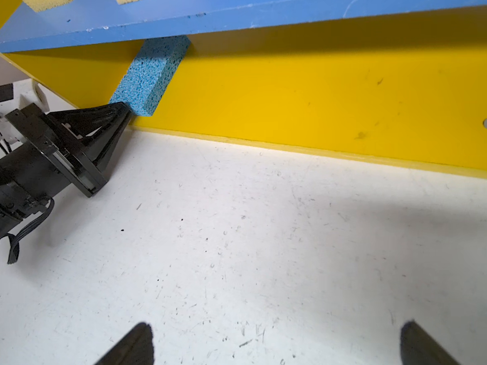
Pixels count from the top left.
How far past the fingertips, in the pointing direction, is the blue sponge at (146, 80)? Answer: Projected onto the approach axis, the distance from the fingertips to the blue sponge at (146, 80) comes to 0.318 m.
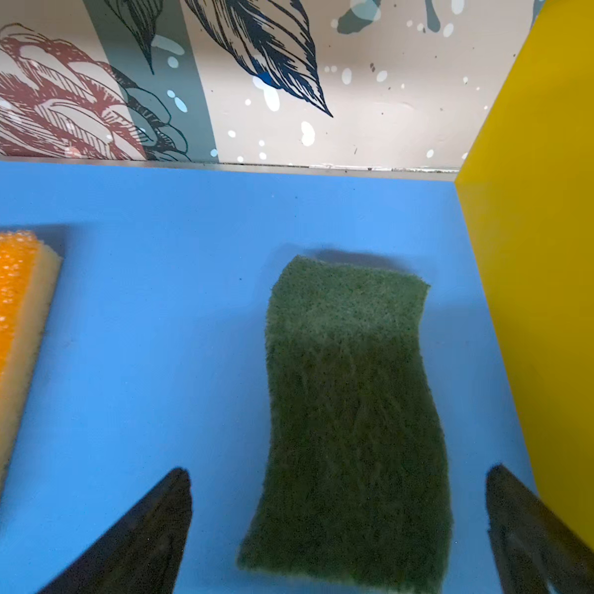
How far past the fingertips, in the pointing direction, is the dark-green-on-yellow sponge at (353, 512)? Answer: Projected onto the approach axis, the distance from the fingertips to the dark-green-on-yellow sponge at (353, 512) comes to 0.007 m.
